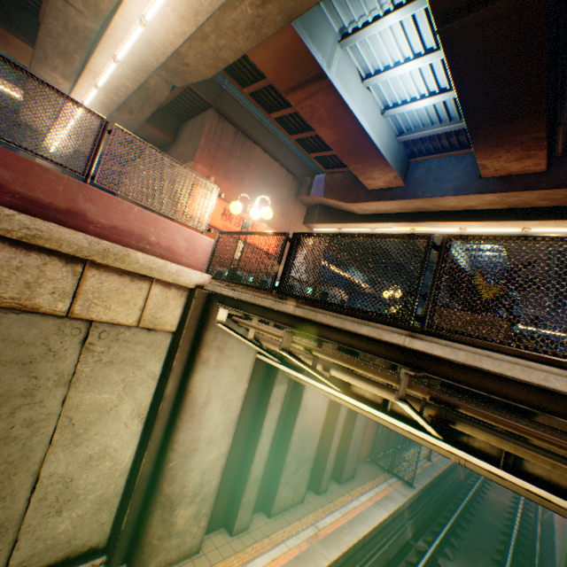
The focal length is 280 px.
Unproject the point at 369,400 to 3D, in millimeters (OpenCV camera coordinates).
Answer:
(1672, 2272, 5488)

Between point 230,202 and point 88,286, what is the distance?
1224cm

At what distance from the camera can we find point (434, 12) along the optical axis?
22.6 feet

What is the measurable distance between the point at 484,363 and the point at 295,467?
812 cm

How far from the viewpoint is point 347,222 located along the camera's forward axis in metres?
18.2

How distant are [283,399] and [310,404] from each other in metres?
1.47

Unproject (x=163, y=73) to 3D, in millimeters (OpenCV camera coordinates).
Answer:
(-4843, -8489, 11438)

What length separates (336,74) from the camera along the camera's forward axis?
9773mm

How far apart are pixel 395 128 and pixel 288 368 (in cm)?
1224

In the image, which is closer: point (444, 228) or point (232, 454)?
point (232, 454)

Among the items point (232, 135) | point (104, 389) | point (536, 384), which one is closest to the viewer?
point (536, 384)

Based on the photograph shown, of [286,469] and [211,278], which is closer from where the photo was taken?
[211,278]

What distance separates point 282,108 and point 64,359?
14074mm

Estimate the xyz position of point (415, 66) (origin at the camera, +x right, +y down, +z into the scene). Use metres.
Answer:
(4.49, -7.35, 9.62)

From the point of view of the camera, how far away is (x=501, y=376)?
280cm

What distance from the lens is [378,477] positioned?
41.3ft

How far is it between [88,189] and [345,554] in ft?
36.5

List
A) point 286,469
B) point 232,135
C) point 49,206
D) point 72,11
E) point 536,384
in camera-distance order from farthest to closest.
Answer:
1. point 232,135
2. point 72,11
3. point 286,469
4. point 49,206
5. point 536,384

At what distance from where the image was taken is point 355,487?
37.1 ft

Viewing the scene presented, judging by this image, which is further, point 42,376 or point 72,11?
point 72,11

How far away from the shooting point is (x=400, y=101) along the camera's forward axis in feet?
37.9

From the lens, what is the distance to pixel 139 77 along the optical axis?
9.95m

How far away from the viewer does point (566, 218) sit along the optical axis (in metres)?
11.2
